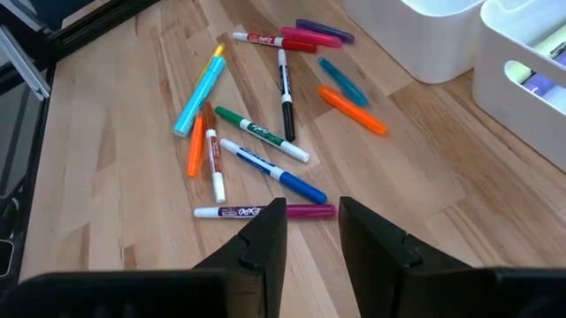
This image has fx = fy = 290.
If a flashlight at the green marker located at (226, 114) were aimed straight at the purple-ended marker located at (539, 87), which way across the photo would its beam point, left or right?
Right
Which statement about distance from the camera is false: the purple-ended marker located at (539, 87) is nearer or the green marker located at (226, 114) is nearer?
The green marker is nearer
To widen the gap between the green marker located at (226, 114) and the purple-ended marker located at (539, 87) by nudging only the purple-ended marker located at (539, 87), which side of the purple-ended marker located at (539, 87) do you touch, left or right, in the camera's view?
Left
